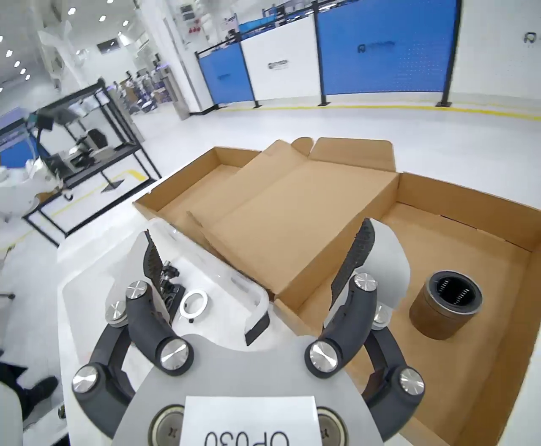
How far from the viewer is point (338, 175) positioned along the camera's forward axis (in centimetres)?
40.0

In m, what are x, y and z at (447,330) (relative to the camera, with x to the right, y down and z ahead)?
(0.204, 0.121, 0.201)

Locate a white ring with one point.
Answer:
(192, 303)

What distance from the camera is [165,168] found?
8.987 ft

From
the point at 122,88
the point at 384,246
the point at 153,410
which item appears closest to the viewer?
the point at 153,410

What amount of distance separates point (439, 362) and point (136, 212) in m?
0.741

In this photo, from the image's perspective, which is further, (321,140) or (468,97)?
(468,97)

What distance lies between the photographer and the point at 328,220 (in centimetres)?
32.1

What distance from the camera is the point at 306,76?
8.898 feet

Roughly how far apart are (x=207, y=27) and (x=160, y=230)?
5.539m

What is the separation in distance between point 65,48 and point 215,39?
3.576m

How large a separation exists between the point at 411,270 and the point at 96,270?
508mm

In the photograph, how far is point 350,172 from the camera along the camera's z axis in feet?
1.297

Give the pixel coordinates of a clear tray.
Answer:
[105, 270]

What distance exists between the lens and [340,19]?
2.052m

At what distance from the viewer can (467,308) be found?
176 millimetres

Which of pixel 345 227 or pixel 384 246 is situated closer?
pixel 384 246

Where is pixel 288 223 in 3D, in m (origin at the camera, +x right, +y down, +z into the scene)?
(0.049, 0.010, 0.347)

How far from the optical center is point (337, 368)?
5.5 centimetres

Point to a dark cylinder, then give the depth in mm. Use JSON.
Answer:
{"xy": [445, 304], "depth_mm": 185}
